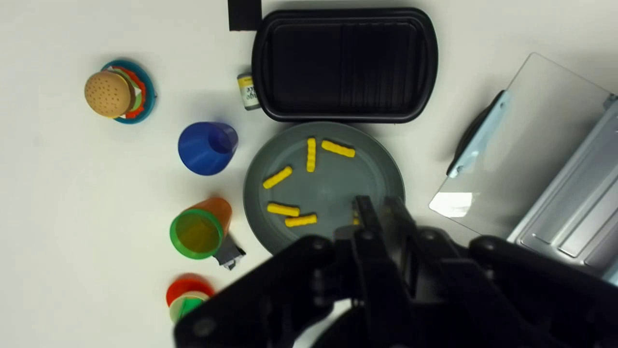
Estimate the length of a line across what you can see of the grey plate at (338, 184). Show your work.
Physical size ~ 24.4 cm
Opposite edges: (245, 215), (381, 145)
Size in pixels = sqrt((381 - 245)**2 + (215 - 145)**2) = 153 px
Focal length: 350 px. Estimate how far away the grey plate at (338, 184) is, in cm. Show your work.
Distance = focal length * physical size / size in pixels = 350 * 24.4 / 153 = 55.8 cm
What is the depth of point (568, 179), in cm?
44.0
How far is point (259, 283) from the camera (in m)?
0.101
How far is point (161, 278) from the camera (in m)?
0.670
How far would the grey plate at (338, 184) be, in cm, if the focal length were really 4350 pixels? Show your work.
Distance = focal length * physical size / size in pixels = 4350 * 24.4 / 153 = 693.7 cm
